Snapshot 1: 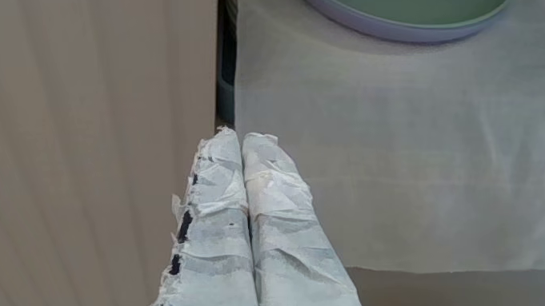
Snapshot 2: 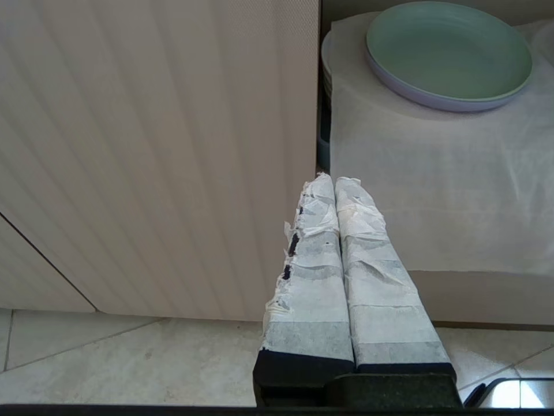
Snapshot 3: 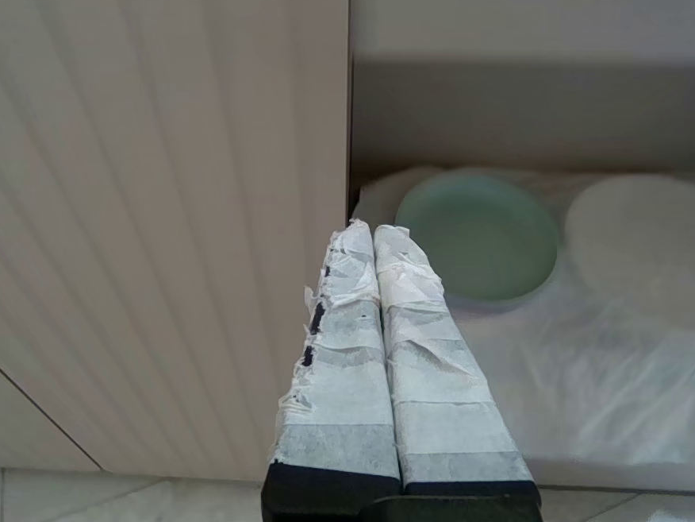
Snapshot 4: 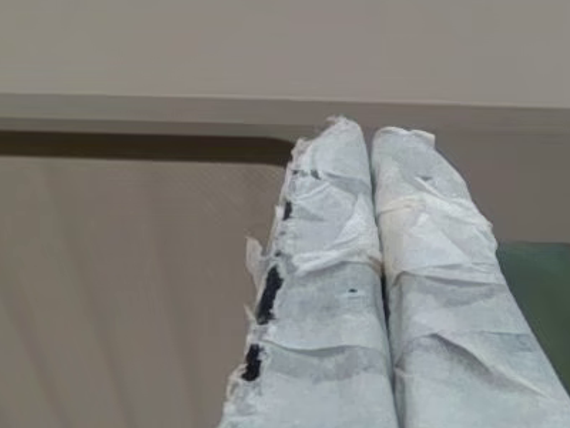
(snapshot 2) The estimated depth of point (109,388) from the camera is 28 inches.
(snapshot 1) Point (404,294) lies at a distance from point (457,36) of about 13 inches.
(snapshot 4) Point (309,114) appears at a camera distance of 15 inches.
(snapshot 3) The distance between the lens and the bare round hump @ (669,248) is 26 inches.
